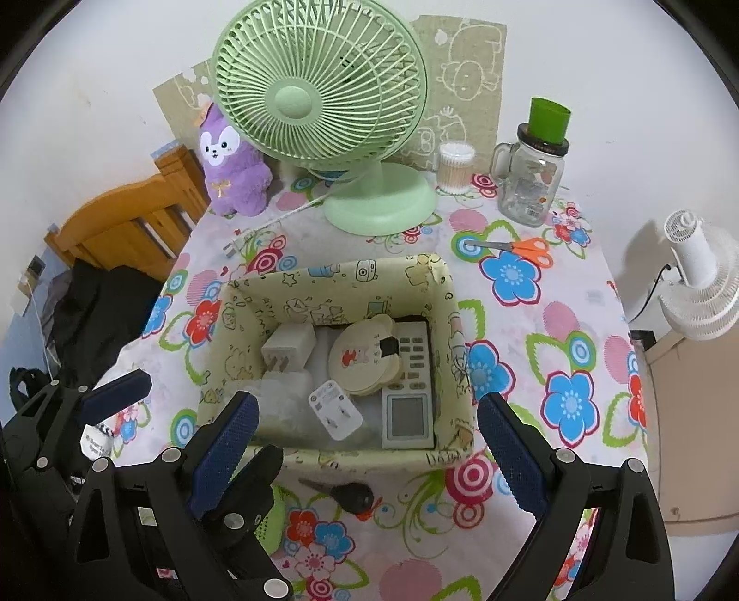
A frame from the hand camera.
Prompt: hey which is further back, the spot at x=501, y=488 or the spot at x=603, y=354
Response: the spot at x=603, y=354

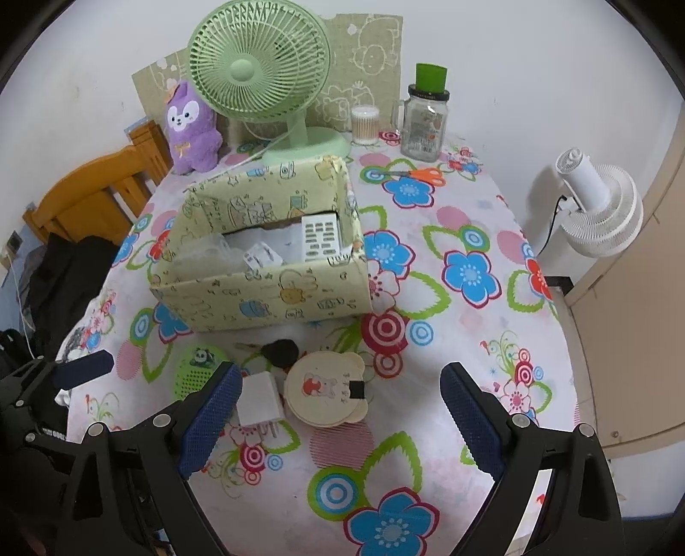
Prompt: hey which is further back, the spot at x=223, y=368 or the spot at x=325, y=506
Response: the spot at x=325, y=506

